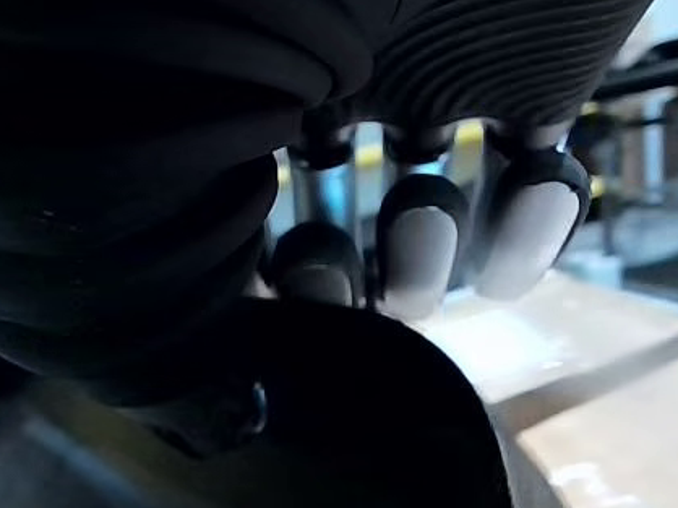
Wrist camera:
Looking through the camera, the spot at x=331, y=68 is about 3 in away.
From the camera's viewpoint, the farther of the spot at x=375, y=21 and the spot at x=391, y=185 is the spot at x=391, y=185.
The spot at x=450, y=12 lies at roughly 3 in from the camera.
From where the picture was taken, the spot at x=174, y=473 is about 5 in away.
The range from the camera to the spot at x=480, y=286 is 5 in.
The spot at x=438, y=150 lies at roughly 4 in from the camera.
